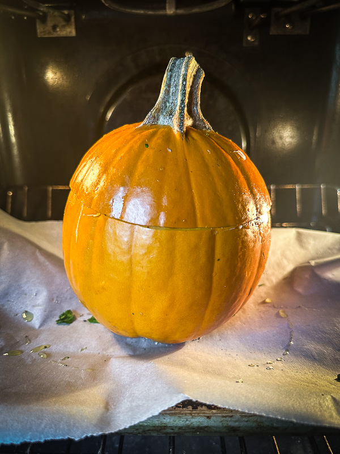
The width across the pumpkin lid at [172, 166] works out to fifteen centimetres.
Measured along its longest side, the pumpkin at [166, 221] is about twenty-four centimetres.
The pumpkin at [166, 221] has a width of seventeen centimetres.
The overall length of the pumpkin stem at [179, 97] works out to seven centimetres.
